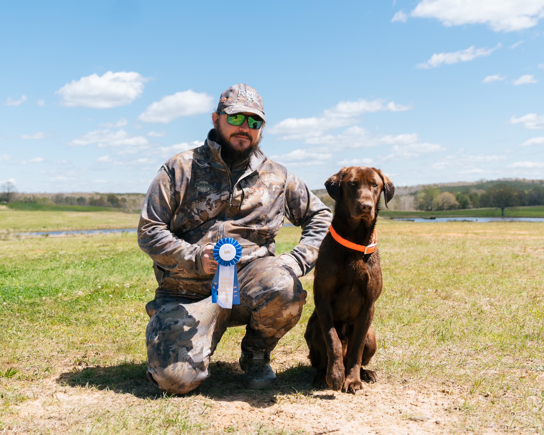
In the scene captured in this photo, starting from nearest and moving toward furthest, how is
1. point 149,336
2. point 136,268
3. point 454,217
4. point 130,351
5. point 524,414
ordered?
point 524,414, point 149,336, point 130,351, point 136,268, point 454,217

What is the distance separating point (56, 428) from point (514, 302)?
6356 mm

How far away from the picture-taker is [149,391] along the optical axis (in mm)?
3670

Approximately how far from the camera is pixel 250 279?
3.90 metres

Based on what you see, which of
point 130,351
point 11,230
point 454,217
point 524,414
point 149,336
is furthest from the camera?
point 454,217

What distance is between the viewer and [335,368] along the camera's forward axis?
349cm

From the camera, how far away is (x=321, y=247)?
3.88 m

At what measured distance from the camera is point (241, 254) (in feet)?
13.0

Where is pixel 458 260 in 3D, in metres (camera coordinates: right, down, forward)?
(4.62, 1.06, 11.69)

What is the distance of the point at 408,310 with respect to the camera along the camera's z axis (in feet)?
20.9

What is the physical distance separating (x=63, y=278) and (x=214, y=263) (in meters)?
6.43

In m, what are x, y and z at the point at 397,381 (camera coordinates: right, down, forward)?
(1.02, 1.33, 3.82)

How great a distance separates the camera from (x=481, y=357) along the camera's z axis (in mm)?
4422

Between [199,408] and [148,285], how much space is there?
17.7ft

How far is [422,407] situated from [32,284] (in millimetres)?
7135

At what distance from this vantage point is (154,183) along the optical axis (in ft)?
13.0

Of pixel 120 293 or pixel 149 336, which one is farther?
pixel 120 293

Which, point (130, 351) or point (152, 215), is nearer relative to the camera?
point (152, 215)

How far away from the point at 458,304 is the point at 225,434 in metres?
5.12

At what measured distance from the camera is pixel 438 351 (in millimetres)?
4590

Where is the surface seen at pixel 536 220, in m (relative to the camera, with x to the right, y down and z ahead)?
(31.01, 0.31, 55.31)

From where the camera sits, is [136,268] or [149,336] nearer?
[149,336]

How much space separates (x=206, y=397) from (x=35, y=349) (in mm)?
2212
